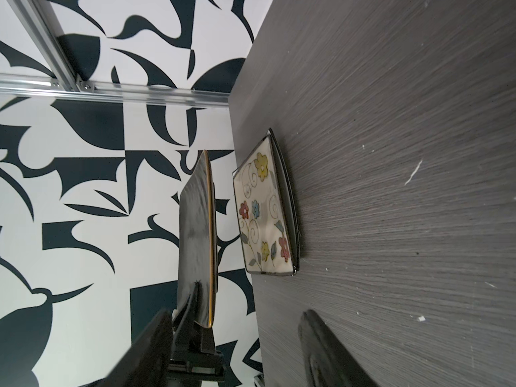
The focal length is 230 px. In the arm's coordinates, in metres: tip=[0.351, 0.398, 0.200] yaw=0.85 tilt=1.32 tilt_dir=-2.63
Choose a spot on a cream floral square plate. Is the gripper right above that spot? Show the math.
Cream floral square plate: at (261, 183)
Spot straight below the gripper: (506, 265)
Offset right in the picture ~ -0.312 m
Offset up in the picture ~ 0.019 m
Picture right, in the arm's axes = (cos(yaw), sin(yaw)) = (cos(0.85), sin(0.85)) = (0.660, 0.751)
Picture up, in the arm's axes = (-sin(yaw), cos(yaw)) = (-0.751, 0.660)
Move = offset right * picture right + offset up * picture up = -0.312 * (0.660, 0.751) + 0.019 * (-0.751, 0.660) = (-0.220, -0.222) m
Target = tip + move = (0.351, 0.398) + (-0.220, -0.222) = (0.131, 0.176) m
Length of the move = sqrt((-0.220)**2 + (-0.222)**2) = 0.313 m
Lined up (within 0.02 m)? 0.313 >= 0.02, so no
